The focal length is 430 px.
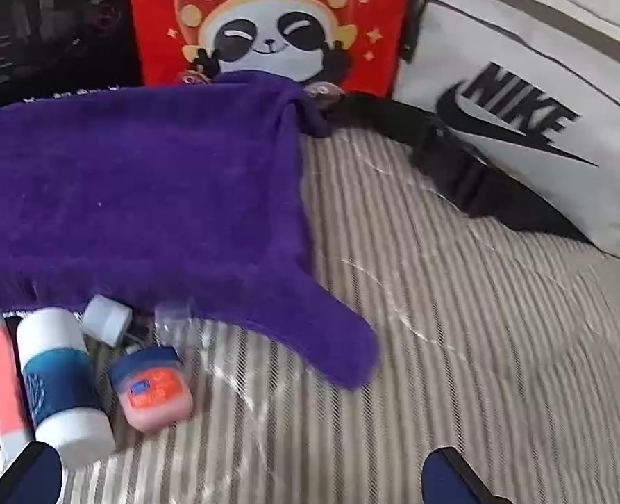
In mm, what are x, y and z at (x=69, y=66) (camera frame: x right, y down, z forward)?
(-223, -194, 344)

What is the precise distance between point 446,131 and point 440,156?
0.82 inches

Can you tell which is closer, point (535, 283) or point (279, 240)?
point (279, 240)

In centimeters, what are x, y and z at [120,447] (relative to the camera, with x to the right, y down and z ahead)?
(-8.8, 9.1, 17.1)

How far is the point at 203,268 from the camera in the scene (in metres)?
0.202

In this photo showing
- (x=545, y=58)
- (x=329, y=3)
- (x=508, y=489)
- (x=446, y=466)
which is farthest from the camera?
(x=329, y=3)

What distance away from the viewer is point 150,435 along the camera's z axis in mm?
178

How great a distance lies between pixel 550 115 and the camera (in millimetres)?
284

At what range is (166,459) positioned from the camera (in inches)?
6.75

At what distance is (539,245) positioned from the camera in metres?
0.305

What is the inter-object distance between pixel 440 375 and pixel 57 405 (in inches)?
7.55

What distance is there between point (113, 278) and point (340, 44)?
0.276m

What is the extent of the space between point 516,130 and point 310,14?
0.189 meters

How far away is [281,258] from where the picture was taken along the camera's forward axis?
21.0cm

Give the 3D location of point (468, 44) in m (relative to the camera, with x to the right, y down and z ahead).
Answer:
(0.134, -0.174, 0.307)

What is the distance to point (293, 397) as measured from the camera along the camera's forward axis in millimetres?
200

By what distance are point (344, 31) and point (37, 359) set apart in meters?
0.335

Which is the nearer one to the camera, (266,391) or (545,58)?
(266,391)

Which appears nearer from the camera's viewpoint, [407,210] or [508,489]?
[508,489]

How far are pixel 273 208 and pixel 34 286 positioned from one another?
5.71 inches

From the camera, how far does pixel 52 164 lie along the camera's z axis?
1.011 feet

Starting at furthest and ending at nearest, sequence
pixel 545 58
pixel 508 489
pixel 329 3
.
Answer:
1. pixel 329 3
2. pixel 545 58
3. pixel 508 489

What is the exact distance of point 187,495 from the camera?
6.34 inches
